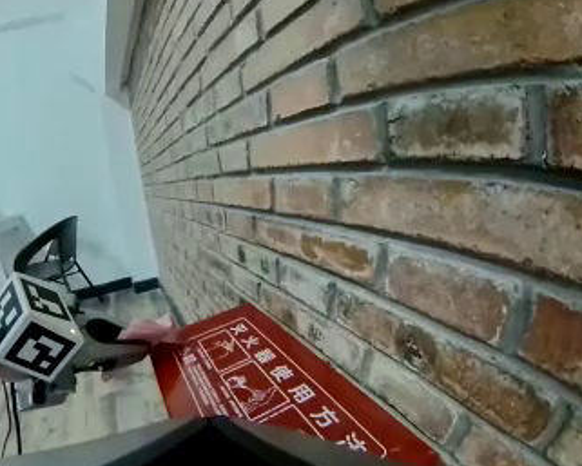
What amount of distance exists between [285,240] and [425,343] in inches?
8.90

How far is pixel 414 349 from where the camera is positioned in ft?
0.789

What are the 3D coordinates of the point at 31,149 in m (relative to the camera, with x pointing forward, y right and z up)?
(1.325, -1.662, 0.667)

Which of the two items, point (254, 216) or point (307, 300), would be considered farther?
point (254, 216)

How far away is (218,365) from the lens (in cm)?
31.4

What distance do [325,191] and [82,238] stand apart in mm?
1969

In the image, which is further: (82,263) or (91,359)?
(82,263)

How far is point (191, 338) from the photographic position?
375 millimetres

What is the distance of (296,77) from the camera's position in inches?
12.49

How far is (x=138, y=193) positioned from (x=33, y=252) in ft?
2.710

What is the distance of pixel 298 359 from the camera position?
1.052ft

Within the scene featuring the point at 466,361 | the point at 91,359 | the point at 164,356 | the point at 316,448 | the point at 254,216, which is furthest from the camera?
the point at 254,216

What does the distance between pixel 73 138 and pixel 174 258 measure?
1.249 metres

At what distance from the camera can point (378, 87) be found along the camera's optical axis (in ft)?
0.780

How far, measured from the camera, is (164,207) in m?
1.148

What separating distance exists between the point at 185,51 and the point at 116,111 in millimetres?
1432

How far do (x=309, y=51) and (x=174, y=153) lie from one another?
2.180ft

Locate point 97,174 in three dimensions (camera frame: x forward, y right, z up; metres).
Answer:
(1.591, -1.291, 0.459)

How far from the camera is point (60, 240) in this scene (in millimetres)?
1249

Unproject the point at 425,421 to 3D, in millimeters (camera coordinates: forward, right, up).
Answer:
(227, 141, -172)

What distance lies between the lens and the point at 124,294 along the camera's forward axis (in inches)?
71.22

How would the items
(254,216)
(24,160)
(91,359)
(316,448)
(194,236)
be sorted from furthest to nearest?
1. (24,160)
2. (194,236)
3. (254,216)
4. (91,359)
5. (316,448)

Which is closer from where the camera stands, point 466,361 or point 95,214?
point 466,361
